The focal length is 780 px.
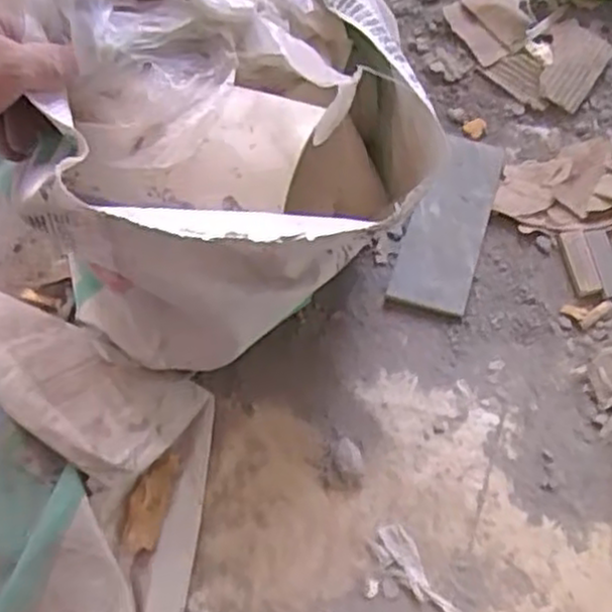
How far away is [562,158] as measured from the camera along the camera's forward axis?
0.66 meters

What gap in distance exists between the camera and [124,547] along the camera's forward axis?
58.7cm

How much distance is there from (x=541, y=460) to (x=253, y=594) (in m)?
0.23

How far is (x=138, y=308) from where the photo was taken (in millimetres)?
517

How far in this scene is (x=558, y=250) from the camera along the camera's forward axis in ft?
2.10

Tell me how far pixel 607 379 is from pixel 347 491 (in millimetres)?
216

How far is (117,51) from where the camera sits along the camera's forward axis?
1.494 feet

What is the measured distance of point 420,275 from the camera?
0.64 metres

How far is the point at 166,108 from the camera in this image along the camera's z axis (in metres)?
0.47

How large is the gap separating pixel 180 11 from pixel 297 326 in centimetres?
26.9

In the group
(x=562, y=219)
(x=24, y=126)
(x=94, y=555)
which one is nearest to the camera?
(x=24, y=126)

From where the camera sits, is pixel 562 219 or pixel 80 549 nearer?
pixel 80 549

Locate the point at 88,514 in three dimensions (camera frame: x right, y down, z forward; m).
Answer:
(-0.155, 0.147, 0.589)

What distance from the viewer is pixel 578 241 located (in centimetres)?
63.7

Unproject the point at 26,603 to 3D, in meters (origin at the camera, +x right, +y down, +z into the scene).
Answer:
(-0.191, 0.202, 0.574)

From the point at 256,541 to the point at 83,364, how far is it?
0.19 metres

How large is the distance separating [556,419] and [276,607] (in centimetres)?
24.6

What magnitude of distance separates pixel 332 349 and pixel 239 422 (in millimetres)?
92

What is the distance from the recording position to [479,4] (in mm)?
709

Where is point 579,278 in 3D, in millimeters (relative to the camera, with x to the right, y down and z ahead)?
(225, -23, 628)

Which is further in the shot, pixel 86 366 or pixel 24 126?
pixel 86 366

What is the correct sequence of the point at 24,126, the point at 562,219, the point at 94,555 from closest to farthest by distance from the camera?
the point at 24,126 < the point at 94,555 < the point at 562,219
